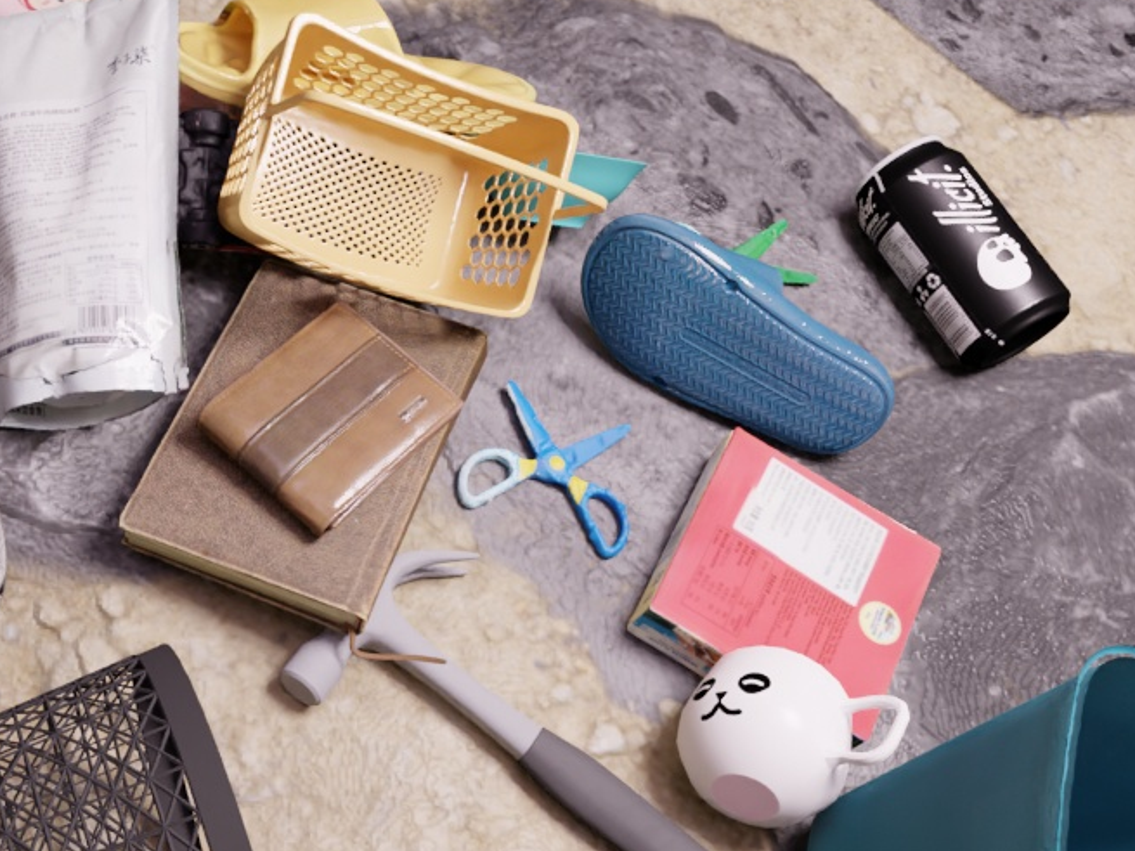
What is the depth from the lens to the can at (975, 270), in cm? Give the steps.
Edge pixels: (890, 154), (1024, 349)
Physical size parallel to the image plane ≈ 15.9 cm
Size in pixels = sqrt((1024 - 890)^2 + (349 - 154)^2) = 237 px
Focal length ≈ 1590 px
Depth = focal length * physical size / size in pixels = 1590 * 15.9 / 237 = 106.7 cm
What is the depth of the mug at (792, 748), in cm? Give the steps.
Edge pixels: (704, 676), (888, 760)
Physical size parallel to the image plane ≈ 10.7 cm
Size in pixels = sqrt((888 - 704)^2 + (760 - 676)^2) = 202 px
Depth = focal length * physical size / size in pixels = 1590 * 10.7 / 202 = 84.2 cm
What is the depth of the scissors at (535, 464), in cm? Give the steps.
Edge pixels: (456, 471), (629, 535)
Physical size parallel to the image plane ≈ 11.1 cm
Size in pixels = sqrt((629 - 456)^2 + (535 - 471)^2) = 184 px
Depth = focal length * physical size / size in pixels = 1590 * 11.1 / 184 = 95.9 cm
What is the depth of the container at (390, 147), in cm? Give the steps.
Edge pixels: (255, 76), (601, 211)
Physical size parallel to the image plane ≈ 20.8 cm
Size in pixels = sqrt((601 - 255)^2 + (211 - 76)^2) = 371 px
Depth = focal length * physical size / size in pixels = 1590 * 20.8 / 371 = 89.1 cm
